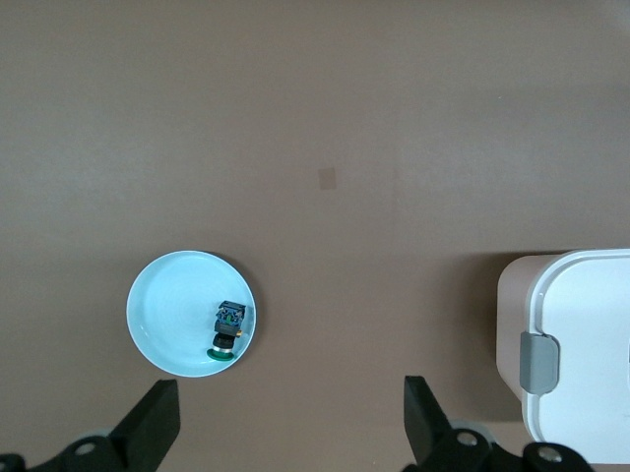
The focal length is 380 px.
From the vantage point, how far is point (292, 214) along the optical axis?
54.2 centimetres

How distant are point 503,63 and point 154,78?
48.4cm

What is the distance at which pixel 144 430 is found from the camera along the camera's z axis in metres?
0.119

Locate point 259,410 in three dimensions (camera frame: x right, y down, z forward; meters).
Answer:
(-0.088, 0.255, 0.570)

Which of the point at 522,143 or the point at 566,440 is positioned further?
the point at 522,143

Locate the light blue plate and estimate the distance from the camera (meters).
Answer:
[162,315], 0.555 meters

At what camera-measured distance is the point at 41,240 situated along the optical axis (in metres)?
0.551

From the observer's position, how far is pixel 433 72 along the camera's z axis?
0.522 metres

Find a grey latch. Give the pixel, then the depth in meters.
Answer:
(538, 363), 0.398 meters

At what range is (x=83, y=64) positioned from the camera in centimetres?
52.8

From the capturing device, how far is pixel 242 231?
54.6 cm

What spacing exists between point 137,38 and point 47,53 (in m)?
0.128

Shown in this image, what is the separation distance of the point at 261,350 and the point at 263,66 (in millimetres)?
405

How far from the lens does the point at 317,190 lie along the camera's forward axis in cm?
53.9

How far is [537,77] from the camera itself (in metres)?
0.521

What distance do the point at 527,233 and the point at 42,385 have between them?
75.0 cm

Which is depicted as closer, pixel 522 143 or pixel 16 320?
pixel 522 143

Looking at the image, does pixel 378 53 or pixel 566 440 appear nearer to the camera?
pixel 566 440

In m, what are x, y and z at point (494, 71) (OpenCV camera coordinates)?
(0.243, -0.233, 0.521)
